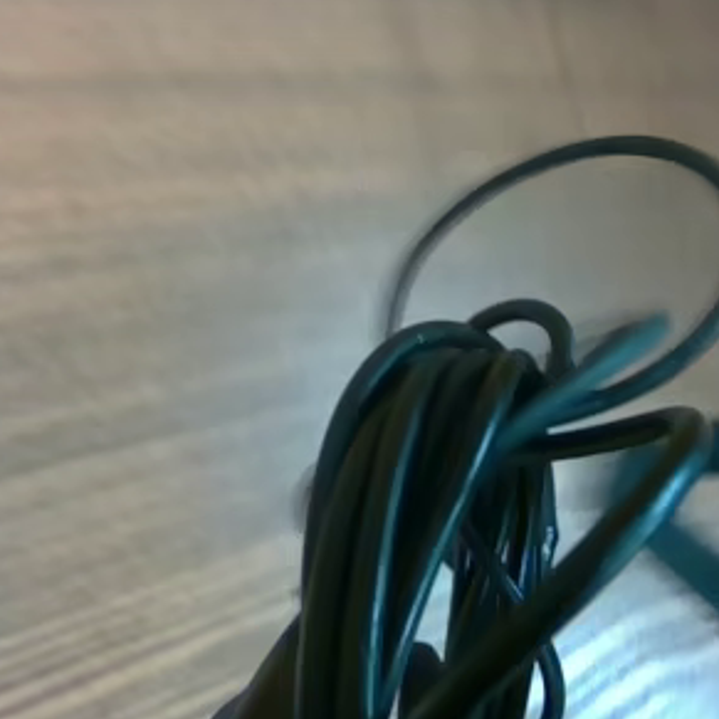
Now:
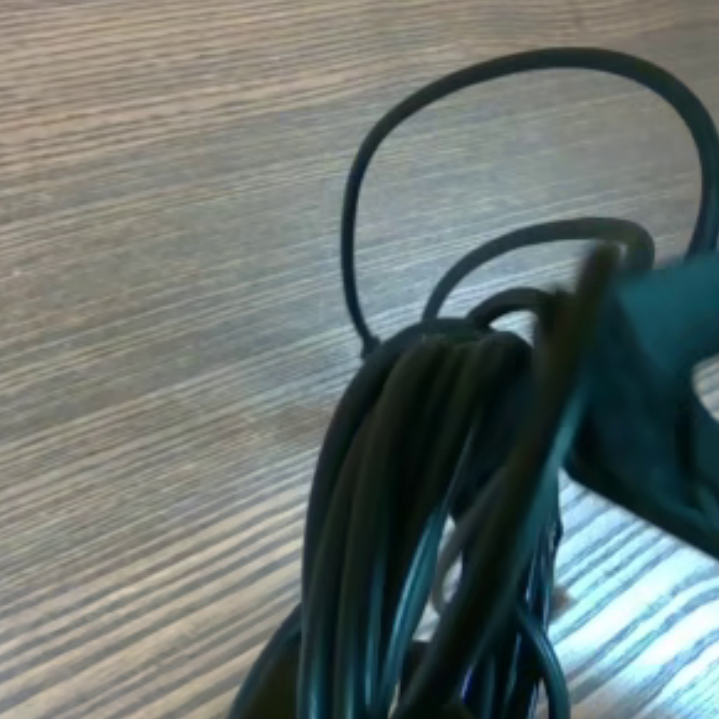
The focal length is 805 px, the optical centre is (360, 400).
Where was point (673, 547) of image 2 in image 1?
[639, 602]
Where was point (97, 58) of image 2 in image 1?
[194, 135]
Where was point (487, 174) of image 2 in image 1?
[503, 268]
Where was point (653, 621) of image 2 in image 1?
[609, 669]
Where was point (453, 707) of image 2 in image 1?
on the gripper
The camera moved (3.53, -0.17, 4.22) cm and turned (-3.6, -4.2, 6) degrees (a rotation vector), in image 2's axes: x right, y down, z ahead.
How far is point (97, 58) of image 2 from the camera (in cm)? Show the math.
Match in image 1: (194, 135)
Lens distortion: small
Corrected for the turn = (194, 135) rotated by (3.6, 4.2, -6) degrees = (222, 98)
Parallax in x = 222 - 97 = 125 px
Pixels from centre = 222 - 360 = -138 px
Depth = (focal length · move right - pixels from centre · move ahead) / parallax = (805 · 3.53 - (-138) · 4.22) / 125 = (2841.65 - (-582.36)) / 125 = 3424.01 / 125 = 27.4 cm
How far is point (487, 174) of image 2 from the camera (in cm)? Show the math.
Match in image 1: (503, 268)
Lens distortion: small
Corrected for the turn = (503, 268) rotated by (3.6, 4.2, -6) degrees = (549, 195)
Parallax in x = 549 - 487 = 62 px
Pixels from centre = 549 - 360 = 189 px
Depth = (focal length · move right - pixels from centre · move ahead) / parallax = (805 · 3.53 - 189 · 4.22) / 62 = (2841.65 - 797.58) / 62 = 2044.07 / 62 = 33.0 cm
